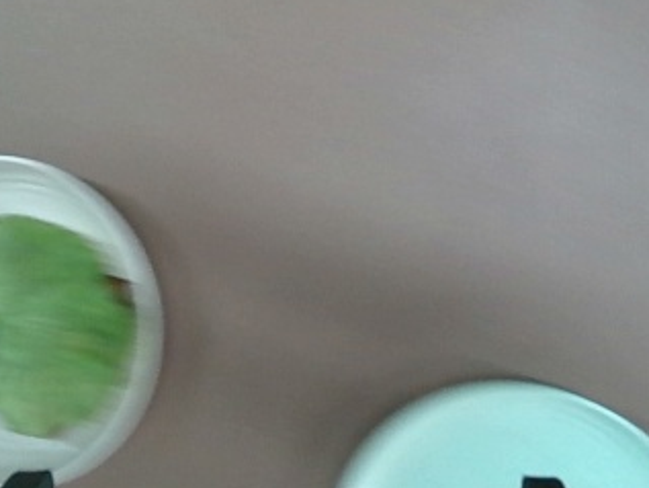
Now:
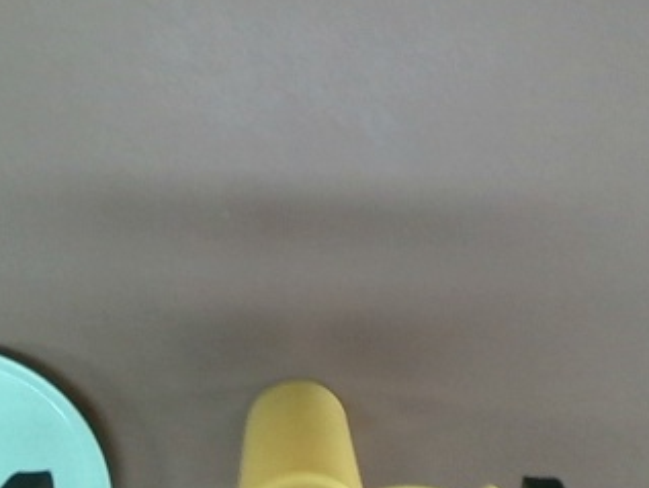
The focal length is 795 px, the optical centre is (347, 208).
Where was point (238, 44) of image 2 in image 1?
out of view
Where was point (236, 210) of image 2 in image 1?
out of view
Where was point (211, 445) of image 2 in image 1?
out of view
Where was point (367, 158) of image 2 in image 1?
out of view
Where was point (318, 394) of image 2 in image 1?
out of view
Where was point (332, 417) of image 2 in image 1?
out of view
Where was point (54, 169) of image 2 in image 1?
out of view
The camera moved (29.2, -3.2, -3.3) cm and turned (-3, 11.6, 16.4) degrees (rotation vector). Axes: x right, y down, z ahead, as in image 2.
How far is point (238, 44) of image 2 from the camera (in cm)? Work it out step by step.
In image 1: out of view, so can't triangulate
Estimated depth ≈ 48.1 cm
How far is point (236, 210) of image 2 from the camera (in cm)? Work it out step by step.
In image 1: out of view, so can't triangulate
Estimated depth ≈ 49.1 cm
